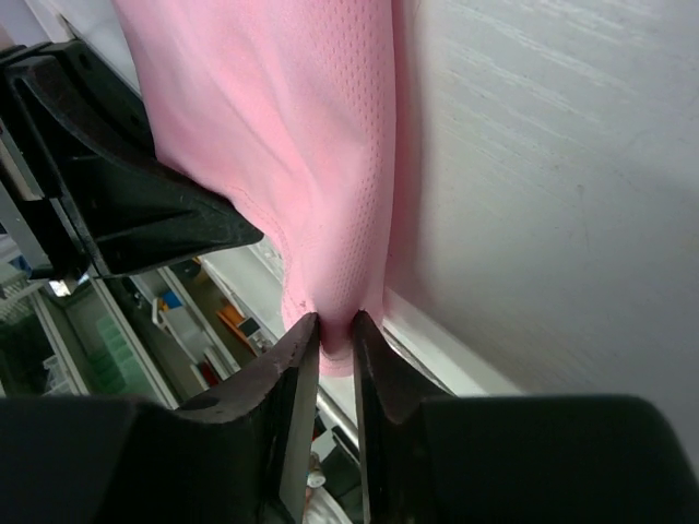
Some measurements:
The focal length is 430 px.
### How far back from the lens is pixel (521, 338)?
10.7 centimetres

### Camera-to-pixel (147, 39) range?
16.1 centimetres

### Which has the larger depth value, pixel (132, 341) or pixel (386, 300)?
Pixel (132, 341)

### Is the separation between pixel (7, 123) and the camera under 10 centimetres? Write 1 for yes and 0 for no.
0

